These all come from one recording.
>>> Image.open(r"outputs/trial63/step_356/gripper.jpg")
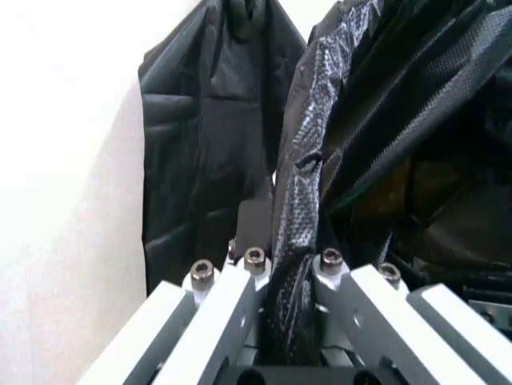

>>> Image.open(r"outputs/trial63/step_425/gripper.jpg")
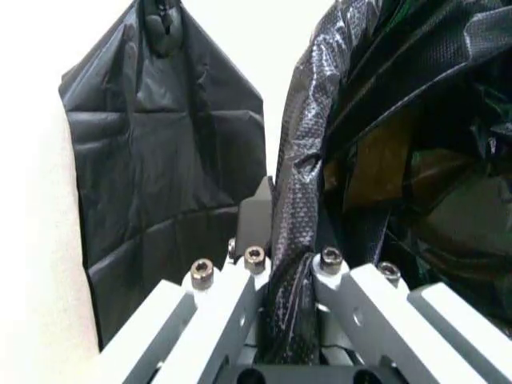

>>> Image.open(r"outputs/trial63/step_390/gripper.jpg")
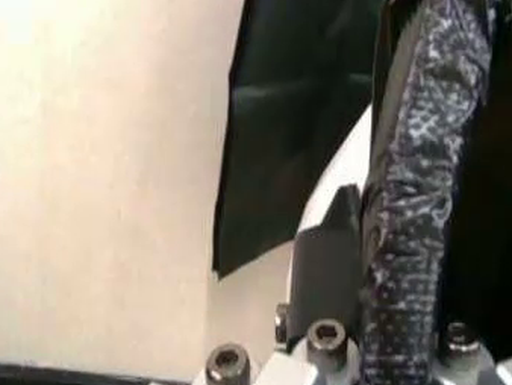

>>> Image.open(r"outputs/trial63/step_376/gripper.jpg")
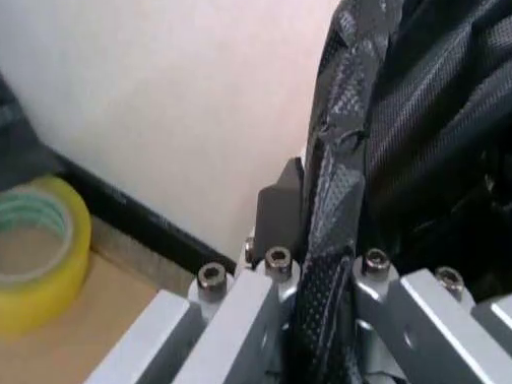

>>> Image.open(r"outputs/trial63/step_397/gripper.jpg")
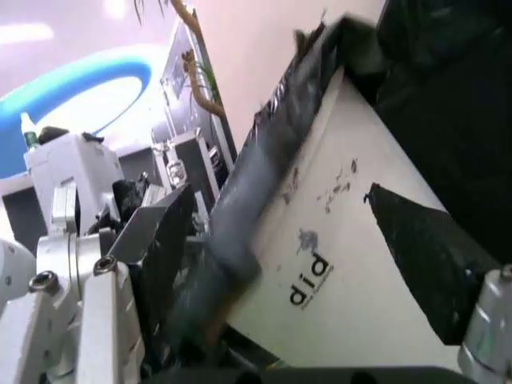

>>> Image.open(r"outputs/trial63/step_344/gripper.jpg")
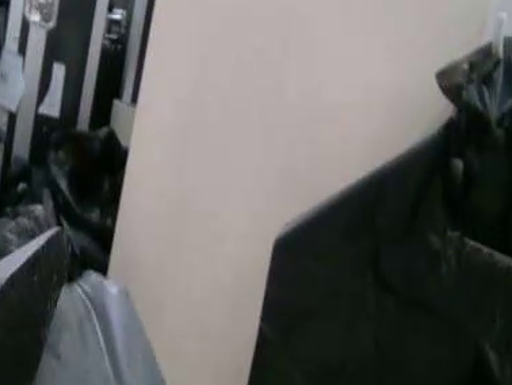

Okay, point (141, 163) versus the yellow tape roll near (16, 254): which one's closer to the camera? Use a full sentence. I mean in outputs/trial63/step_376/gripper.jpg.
Of point (141, 163) and the yellow tape roll near (16, 254), the shallower in depth is the yellow tape roll near (16, 254).
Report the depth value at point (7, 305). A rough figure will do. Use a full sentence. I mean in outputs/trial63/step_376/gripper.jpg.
Looking through the camera, point (7, 305) is about 299 mm away.
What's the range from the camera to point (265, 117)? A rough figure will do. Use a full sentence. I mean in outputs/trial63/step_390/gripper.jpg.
Point (265, 117) has a depth from the camera of 343 mm.
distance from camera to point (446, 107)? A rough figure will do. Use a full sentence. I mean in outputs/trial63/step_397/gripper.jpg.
Point (446, 107) lies at roughly 325 mm from the camera.
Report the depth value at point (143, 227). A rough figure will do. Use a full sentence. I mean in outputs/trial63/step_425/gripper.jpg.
Point (143, 227) appears at a camera distance of 359 mm.
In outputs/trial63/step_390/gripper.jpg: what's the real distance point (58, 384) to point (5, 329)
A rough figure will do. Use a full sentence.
The distance from point (58, 384) to point (5, 329) is 60 mm.
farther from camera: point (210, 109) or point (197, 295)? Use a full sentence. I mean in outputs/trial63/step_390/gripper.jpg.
For point (210, 109) versus point (197, 295), the deeper object is point (197, 295).
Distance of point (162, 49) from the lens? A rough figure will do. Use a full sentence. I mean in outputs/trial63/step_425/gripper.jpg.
Along the camera's viewing axis, point (162, 49) is 367 mm out.
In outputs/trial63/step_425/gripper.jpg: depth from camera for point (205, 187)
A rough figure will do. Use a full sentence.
The camera is separated from point (205, 187) by 428 mm.
